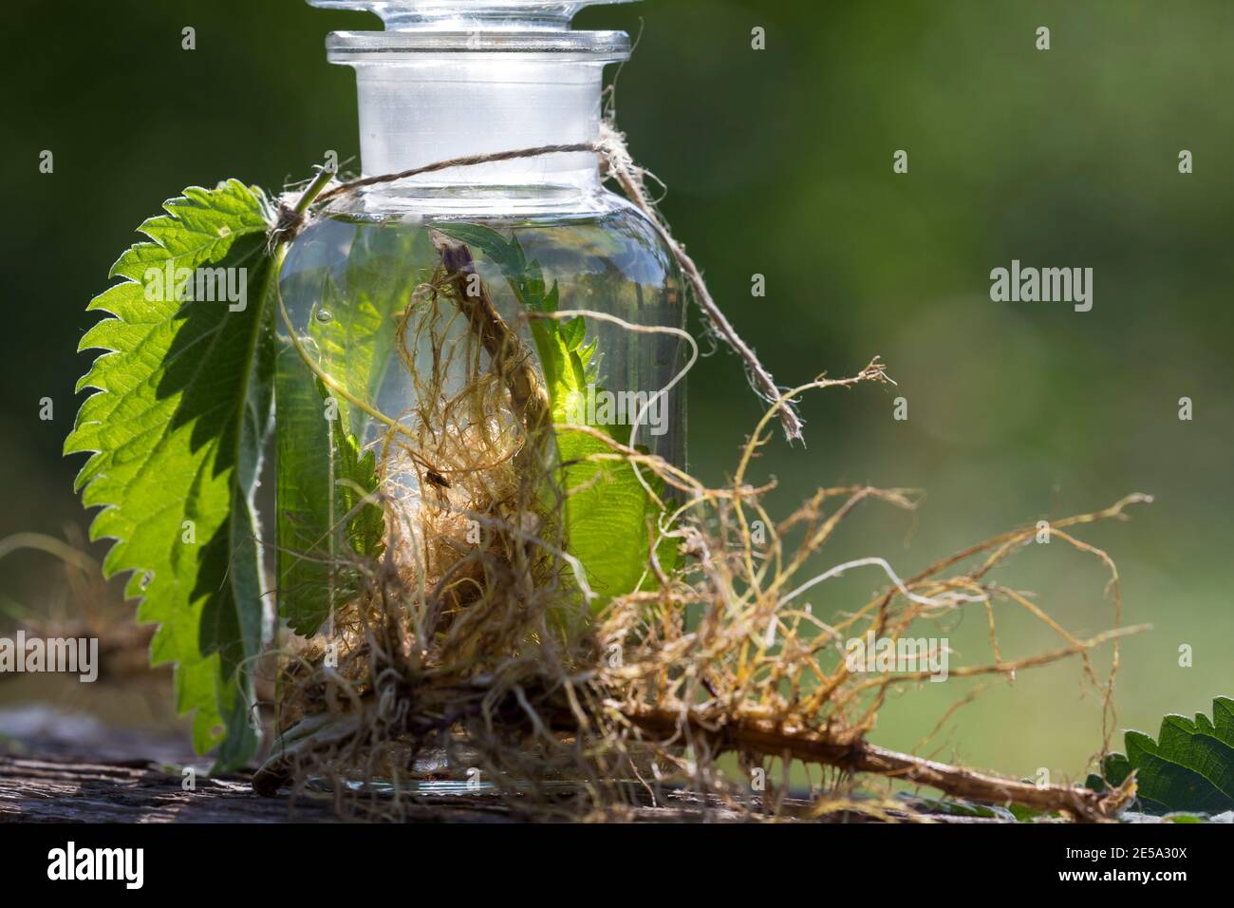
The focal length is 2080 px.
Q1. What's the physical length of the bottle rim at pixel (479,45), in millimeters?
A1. 53

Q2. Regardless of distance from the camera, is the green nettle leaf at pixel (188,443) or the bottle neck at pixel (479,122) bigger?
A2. green nettle leaf

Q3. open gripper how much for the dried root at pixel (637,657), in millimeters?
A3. 58

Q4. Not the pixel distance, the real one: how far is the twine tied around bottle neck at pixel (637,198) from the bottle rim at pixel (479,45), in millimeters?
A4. 46

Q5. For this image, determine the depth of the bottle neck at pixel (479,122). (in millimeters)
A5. 371

